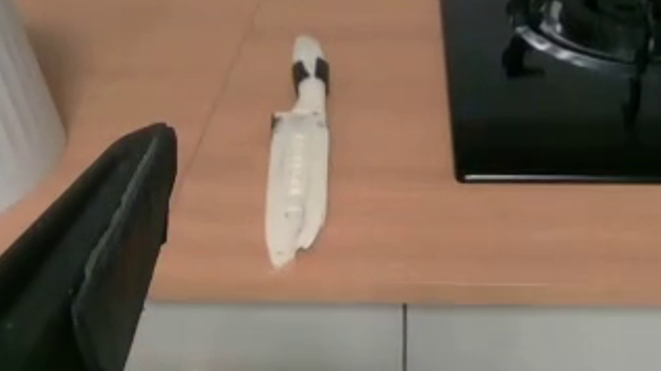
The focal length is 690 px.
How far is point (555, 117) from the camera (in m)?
0.519
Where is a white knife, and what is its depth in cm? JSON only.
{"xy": [297, 169], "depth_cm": 46.0}
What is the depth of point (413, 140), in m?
0.503
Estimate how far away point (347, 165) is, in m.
0.483
